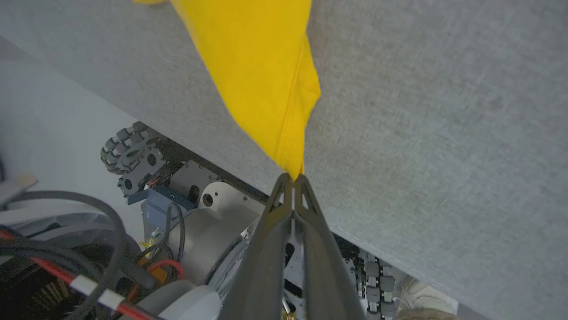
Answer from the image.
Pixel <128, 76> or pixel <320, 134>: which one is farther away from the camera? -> pixel <128, 76>
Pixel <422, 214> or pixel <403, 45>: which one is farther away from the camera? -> pixel <422, 214>
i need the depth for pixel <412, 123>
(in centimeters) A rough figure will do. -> about 10 cm
